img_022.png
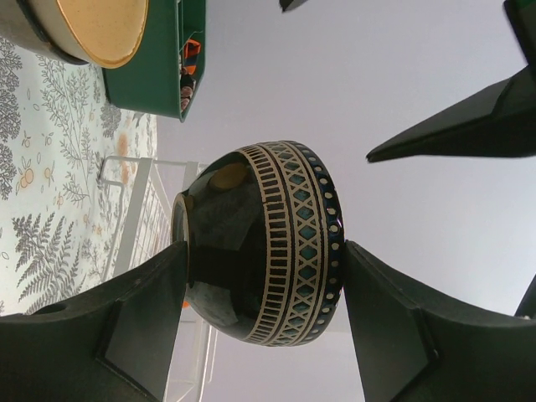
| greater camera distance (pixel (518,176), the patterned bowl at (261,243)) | pixel (518,176) |
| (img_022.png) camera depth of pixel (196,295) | 14.5 centimeters |
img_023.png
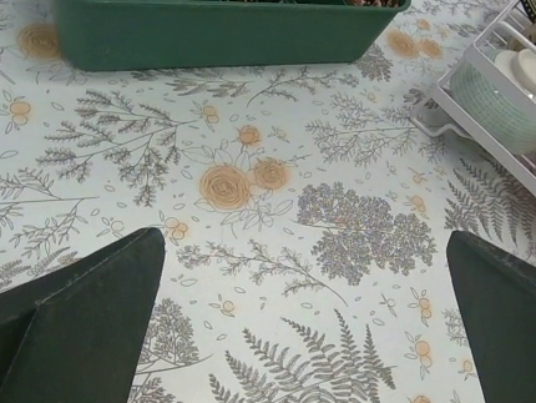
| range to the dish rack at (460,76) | 43.9 centimeters |
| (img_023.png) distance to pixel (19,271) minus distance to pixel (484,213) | -14.3 centimeters |
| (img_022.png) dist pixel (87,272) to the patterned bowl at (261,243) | 31.0 centimeters |
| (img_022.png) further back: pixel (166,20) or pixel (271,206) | pixel (166,20) |
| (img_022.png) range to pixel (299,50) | 59.1 centimeters |
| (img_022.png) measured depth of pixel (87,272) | 36.3 centimeters |
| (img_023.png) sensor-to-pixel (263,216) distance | 38.4 centimeters |
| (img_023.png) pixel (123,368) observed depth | 12.6 centimeters |
